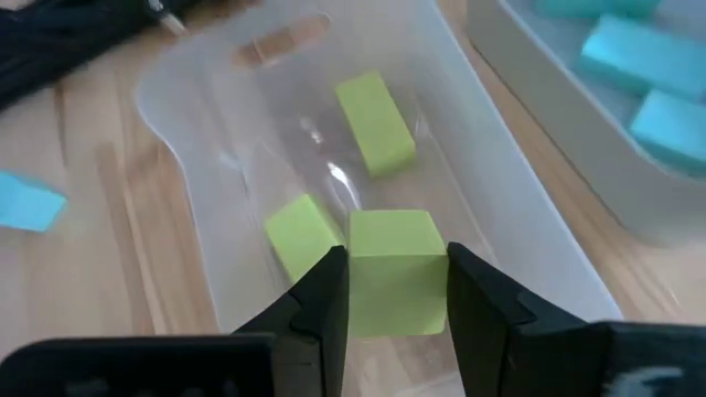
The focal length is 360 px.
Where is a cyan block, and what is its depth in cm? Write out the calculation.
Pixel: (643, 58)
Opposite edges: (636, 93), (656, 30)
Size in the image = sqrt((656 - 636)^2 + (93 - 30)^2) = 66 px
Real size: about 3.4 cm
Depth = focal length * real size / size in the image = 360 * 3.4 / 66 = 18.5 cm
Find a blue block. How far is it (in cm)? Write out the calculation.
Pixel: (30, 203)
Opposite edges: (26, 230), (34, 179)
Size in the image = sqrt((34 - 26)^2 + (230 - 179)^2) = 52 px
Real size: about 3.5 cm
Depth = focal length * real size / size in the image = 360 * 3.5 / 52 = 24.2 cm
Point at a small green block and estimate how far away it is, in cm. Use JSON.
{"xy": [302, 231], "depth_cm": 18.1}
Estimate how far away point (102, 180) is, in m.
0.263
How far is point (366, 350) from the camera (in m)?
0.192
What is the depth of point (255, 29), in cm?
17.4
